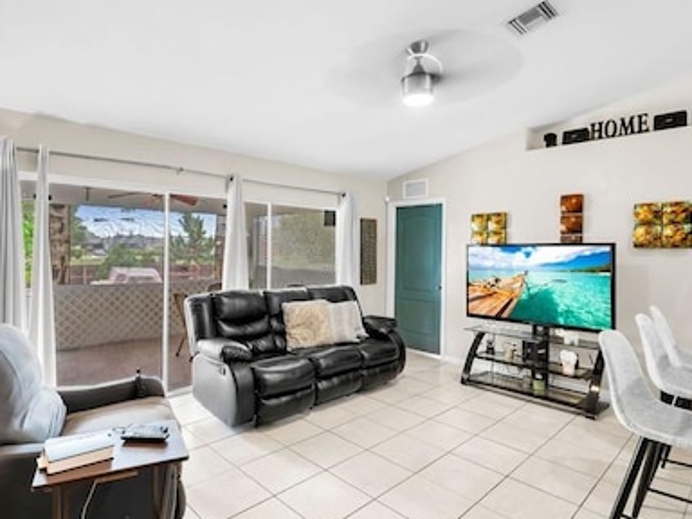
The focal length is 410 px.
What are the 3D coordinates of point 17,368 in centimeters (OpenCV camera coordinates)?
(-164, 53, 196)

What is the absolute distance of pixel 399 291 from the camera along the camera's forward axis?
594 cm

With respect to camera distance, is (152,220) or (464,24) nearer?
(464,24)

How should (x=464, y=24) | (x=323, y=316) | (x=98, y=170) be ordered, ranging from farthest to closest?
(x=323, y=316)
(x=98, y=170)
(x=464, y=24)

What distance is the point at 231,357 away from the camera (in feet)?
10.6

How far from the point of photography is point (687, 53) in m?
3.38

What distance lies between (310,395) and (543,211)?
10.1ft

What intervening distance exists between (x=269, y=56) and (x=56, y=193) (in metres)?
2.24

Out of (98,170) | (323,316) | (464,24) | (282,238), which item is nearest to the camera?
(464,24)

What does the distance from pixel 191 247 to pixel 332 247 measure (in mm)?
1997

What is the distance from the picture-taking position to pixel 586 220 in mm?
4268

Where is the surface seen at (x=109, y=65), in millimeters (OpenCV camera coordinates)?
(-1547, -1261, 2528)

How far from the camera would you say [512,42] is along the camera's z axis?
2877mm

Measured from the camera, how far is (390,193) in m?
5.95

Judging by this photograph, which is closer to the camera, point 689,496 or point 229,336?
point 689,496

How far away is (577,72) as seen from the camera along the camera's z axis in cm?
343

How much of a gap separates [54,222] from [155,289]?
133 centimetres

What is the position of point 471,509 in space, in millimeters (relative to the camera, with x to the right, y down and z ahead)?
(680, 1381, 2400)

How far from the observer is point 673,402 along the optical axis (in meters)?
2.63

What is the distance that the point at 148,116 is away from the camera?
327cm

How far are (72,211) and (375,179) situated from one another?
374 cm

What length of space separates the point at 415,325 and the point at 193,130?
149 inches
